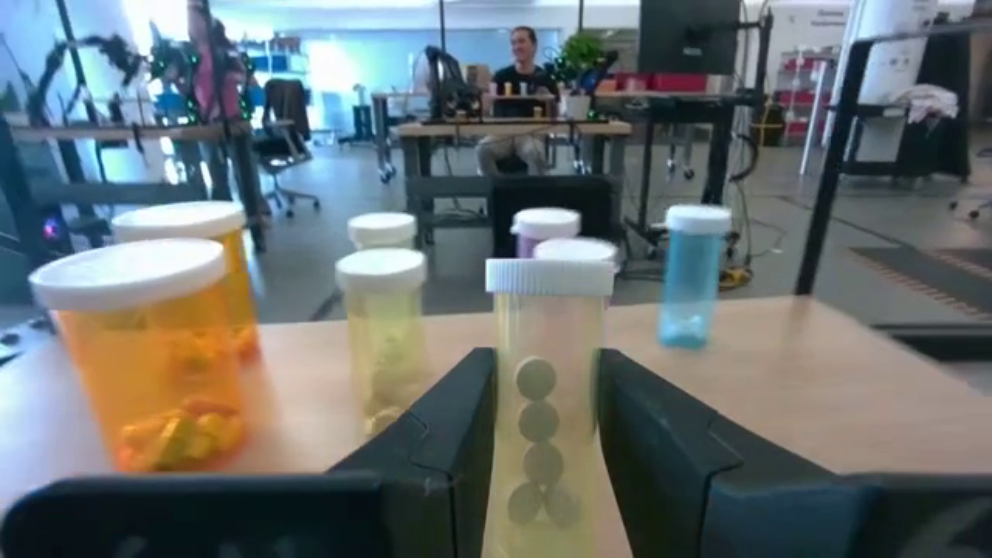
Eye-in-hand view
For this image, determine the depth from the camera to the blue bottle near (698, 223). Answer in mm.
Roughly 215mm.
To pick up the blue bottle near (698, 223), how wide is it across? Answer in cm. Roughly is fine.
About 2cm, judging by the image.
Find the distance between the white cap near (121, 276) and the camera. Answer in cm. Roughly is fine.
The white cap near (121, 276) sits about 13cm away.
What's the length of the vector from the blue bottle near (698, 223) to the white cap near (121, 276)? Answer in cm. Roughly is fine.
Close to 20cm.
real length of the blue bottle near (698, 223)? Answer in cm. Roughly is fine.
7cm.
